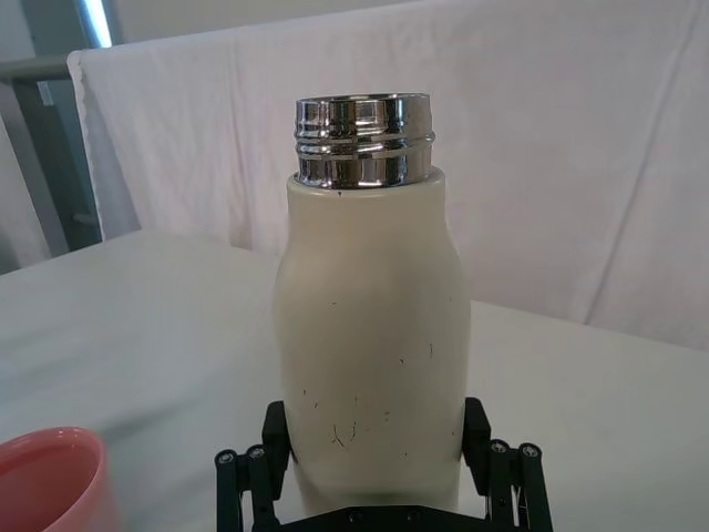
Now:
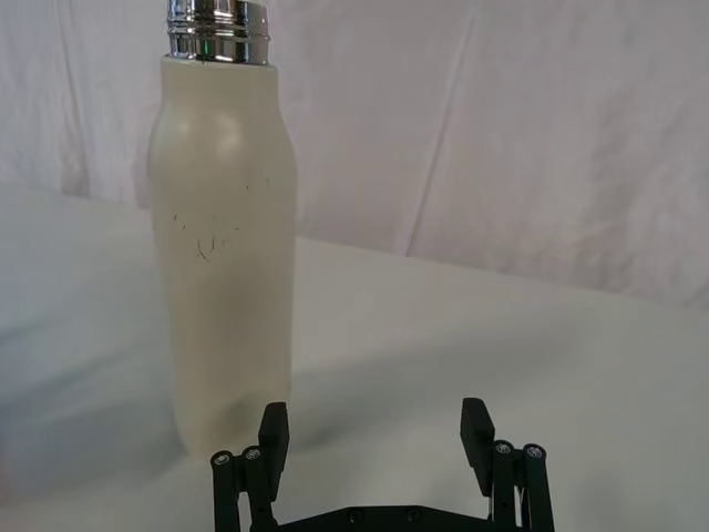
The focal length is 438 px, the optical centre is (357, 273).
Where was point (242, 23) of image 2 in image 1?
[394, 130]
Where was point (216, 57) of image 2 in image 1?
[359, 182]
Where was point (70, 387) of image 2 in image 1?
[209, 489]
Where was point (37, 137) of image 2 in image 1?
[210, 192]
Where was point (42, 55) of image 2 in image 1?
[217, 120]
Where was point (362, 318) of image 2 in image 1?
[535, 422]
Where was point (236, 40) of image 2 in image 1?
[387, 155]
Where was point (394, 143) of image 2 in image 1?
[573, 186]
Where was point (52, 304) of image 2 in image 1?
[205, 375]
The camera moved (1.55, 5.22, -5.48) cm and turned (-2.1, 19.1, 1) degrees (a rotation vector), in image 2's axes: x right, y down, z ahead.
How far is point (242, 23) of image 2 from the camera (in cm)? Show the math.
In image 1: (394, 130)
Lens distortion: small
With the camera's turn undone = (394, 130) rotated by (2.1, -19.1, -1) degrees = (242, 108)
Parallax in y = 108 - 23 = 85 px
Pixels from centre = 108 - 273 = -165 px
Depth = (focal length * move down - pixels from centre * move ahead) / parallax = (438 * 5.22 - (-165) * (-5.48)) / 85 = (2286.36 - 904.2) / 85 = 1382.16 / 85 = 16.3 cm
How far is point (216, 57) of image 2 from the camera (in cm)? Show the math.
In image 1: (359, 182)
Lens distortion: small
With the camera's turn undone = (359, 182) rotated by (2.1, -19.1, -1) degrees = (205, 161)
Parallax in y = 161 - 57 = 104 px
Pixels from centre = 161 - 273 = -112 px
Depth = (focal length * move down - pixels from centre * move ahead) / parallax = (438 * 5.22 - (-112) * (-5.48)) / 104 = (2286.36 - 613.76) / 104 = 1672.6 / 104 = 16.1 cm
